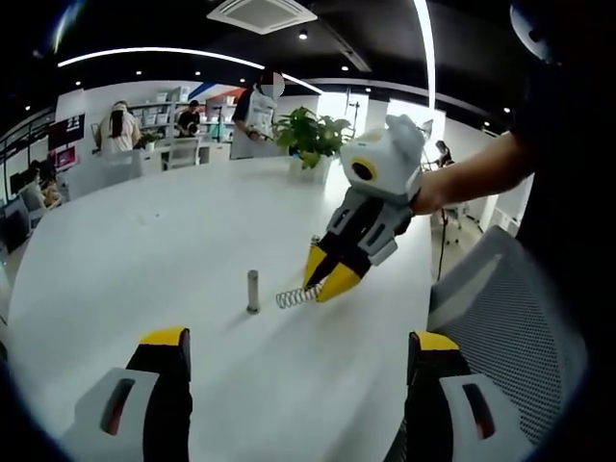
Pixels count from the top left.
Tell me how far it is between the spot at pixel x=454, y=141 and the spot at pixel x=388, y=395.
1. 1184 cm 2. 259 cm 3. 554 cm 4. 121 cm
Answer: 3.
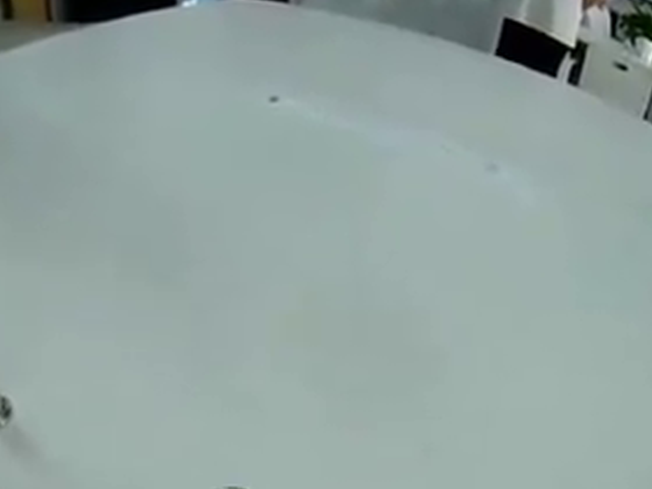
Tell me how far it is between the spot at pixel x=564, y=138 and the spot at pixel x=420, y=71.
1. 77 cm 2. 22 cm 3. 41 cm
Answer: 2.
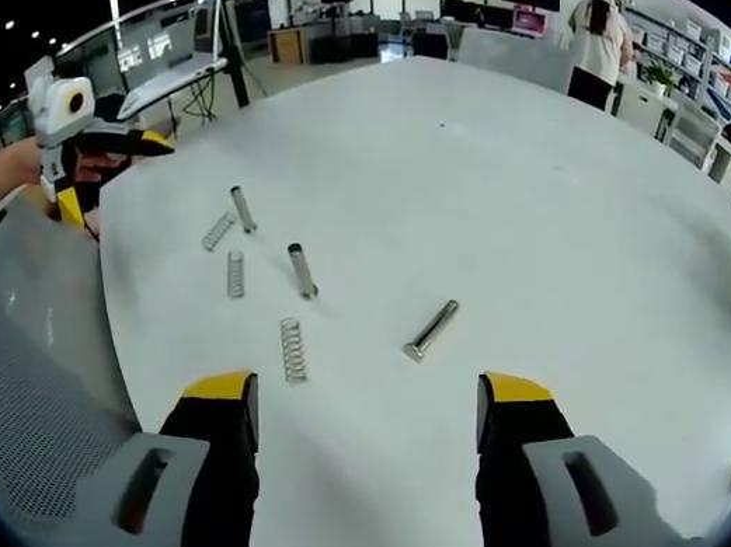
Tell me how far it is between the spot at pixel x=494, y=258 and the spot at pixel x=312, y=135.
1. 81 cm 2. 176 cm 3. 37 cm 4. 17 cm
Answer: 3.
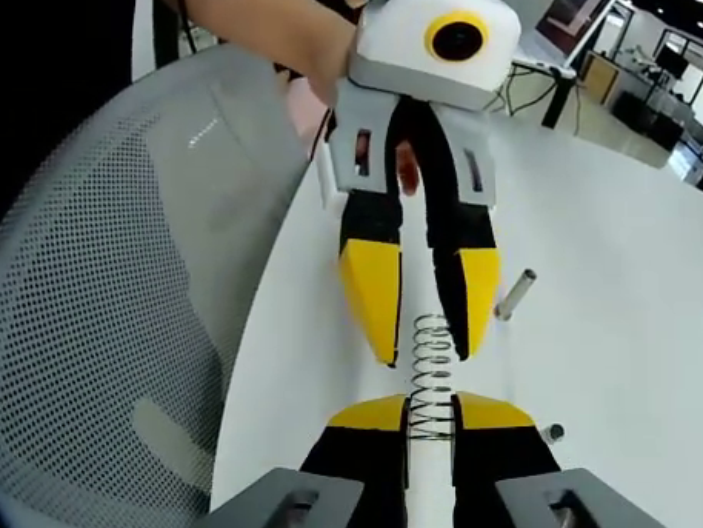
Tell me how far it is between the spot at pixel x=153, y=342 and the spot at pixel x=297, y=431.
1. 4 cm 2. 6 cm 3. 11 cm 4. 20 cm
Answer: 3.
